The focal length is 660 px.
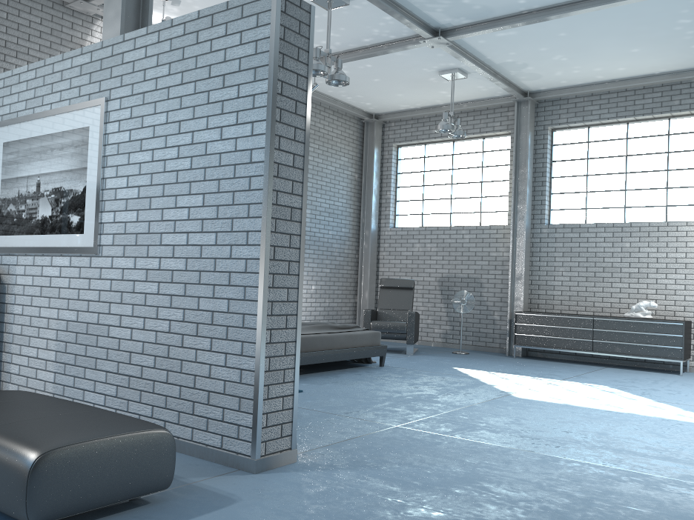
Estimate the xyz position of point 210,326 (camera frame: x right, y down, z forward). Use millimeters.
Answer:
(-742, 360, 3566)

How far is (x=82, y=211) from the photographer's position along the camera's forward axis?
4.33m

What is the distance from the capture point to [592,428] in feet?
15.6

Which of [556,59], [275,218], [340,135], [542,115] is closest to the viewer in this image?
[275,218]

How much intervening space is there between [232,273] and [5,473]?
144 cm

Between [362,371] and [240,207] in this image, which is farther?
[362,371]

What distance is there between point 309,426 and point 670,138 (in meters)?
7.27

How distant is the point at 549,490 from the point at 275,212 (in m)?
1.95

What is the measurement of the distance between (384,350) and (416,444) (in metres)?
3.80

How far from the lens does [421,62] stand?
349 inches

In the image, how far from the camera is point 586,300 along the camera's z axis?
9.53 meters

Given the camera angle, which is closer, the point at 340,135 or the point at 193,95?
the point at 193,95

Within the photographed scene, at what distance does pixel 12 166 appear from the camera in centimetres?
491

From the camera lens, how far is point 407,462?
11.9 ft

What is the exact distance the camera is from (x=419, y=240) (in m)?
11.2

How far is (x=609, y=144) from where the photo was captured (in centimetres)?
965

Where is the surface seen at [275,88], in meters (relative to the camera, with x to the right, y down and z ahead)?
(-0.37, -0.88, 3.39)

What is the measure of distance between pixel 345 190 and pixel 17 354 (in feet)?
24.0

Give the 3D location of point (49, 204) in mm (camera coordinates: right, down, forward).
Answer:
(-2067, -388, 4579)

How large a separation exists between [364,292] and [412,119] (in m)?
3.14

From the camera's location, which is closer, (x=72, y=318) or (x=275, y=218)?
(x=275, y=218)

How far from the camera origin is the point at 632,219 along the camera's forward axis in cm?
940

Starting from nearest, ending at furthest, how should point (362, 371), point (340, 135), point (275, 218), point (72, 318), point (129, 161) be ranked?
point (275, 218) → point (129, 161) → point (72, 318) → point (362, 371) → point (340, 135)
